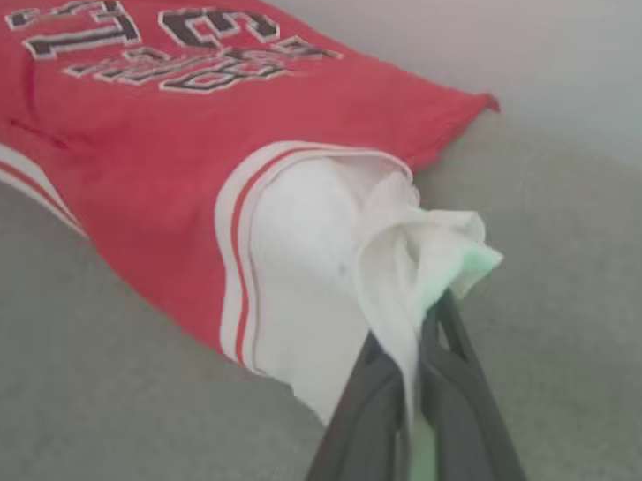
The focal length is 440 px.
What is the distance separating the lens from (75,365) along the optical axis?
234 mm

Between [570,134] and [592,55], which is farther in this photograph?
[570,134]

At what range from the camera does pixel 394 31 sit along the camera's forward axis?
0.41m

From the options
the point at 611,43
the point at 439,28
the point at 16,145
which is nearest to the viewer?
the point at 16,145

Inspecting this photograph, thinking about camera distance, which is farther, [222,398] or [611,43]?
[611,43]

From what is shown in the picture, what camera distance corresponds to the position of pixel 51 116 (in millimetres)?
263

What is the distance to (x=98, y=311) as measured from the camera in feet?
0.80

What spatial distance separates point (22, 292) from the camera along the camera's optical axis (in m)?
0.25

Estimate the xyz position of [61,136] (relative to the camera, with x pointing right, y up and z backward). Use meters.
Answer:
(-0.138, 0.057, -0.260)

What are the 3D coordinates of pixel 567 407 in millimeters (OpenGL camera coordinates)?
(119, -83, -199)

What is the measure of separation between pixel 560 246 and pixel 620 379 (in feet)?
0.26

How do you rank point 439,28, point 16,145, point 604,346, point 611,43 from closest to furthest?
1. point 604,346
2. point 16,145
3. point 611,43
4. point 439,28

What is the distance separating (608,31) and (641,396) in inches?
10.99

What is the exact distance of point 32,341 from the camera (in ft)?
0.79

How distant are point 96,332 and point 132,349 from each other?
2.1 centimetres

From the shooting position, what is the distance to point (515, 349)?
214 millimetres

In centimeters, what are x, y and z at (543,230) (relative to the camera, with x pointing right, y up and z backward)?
(13.5, 0.5, -24.8)

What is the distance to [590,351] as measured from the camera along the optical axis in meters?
0.21

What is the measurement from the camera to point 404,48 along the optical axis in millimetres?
417

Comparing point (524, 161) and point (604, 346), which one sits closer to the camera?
point (604, 346)

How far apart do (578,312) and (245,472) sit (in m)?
0.18

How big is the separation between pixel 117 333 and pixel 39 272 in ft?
0.19

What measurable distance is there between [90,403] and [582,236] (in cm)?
27.4
